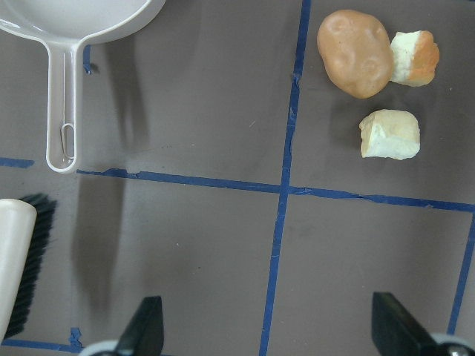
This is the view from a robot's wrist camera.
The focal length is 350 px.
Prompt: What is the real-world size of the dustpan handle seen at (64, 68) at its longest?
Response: 12.5 centimeters or so.

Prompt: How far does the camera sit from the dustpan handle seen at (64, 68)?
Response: Around 33.6 centimeters.

